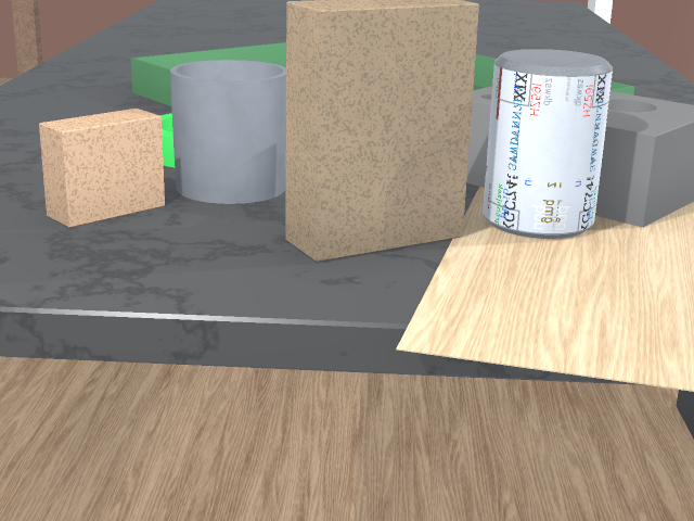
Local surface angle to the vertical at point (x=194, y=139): 1°
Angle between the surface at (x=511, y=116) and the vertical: 0°
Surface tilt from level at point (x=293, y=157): 90°
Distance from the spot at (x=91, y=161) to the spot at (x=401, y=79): 20.7 centimeters
